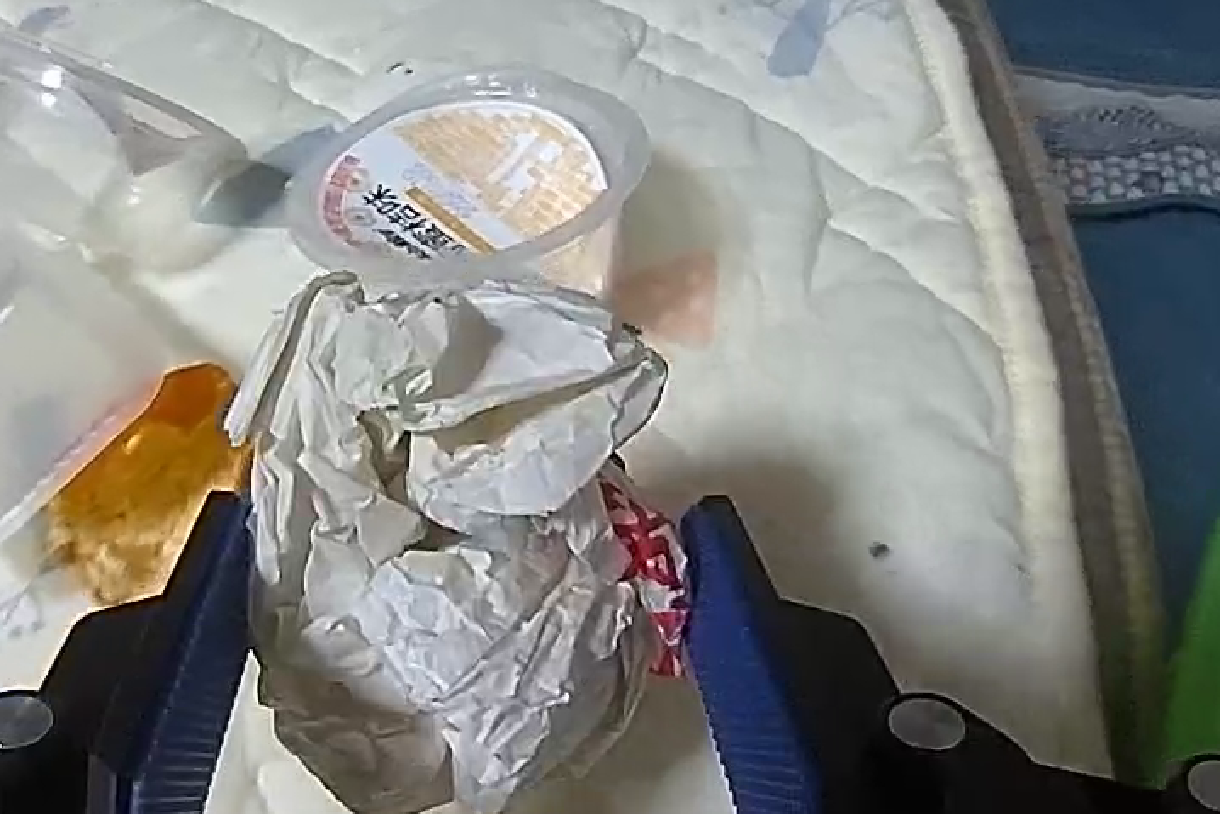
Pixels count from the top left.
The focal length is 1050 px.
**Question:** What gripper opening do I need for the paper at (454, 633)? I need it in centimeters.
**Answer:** 4.1 centimeters

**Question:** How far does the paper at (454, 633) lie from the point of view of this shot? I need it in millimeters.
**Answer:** 106 millimeters

